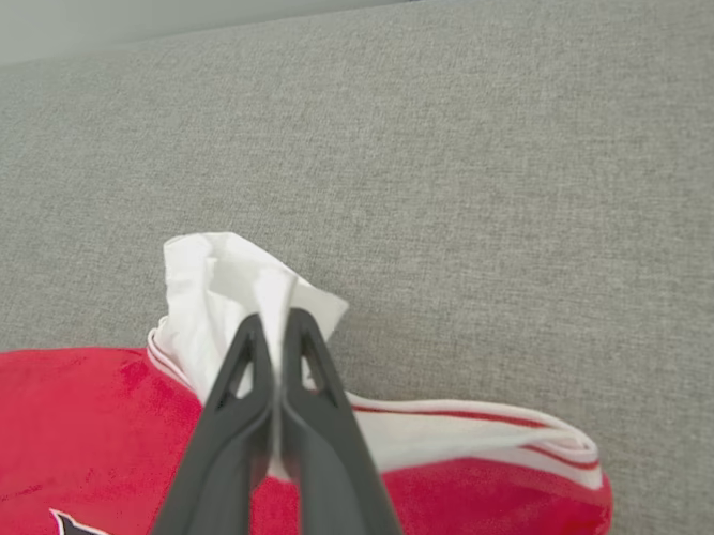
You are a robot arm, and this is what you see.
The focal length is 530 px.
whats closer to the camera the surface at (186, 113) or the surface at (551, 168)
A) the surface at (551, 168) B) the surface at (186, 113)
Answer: A) the surface at (551, 168)
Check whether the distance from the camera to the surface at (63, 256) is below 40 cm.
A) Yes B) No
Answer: A) Yes
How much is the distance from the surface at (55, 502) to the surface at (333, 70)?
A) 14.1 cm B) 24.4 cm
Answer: B) 24.4 cm
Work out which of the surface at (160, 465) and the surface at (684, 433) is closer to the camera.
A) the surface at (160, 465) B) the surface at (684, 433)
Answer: B) the surface at (684, 433)
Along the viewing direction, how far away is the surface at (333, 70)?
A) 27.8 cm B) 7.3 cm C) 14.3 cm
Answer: A) 27.8 cm
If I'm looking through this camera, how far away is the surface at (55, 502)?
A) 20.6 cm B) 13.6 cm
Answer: A) 20.6 cm
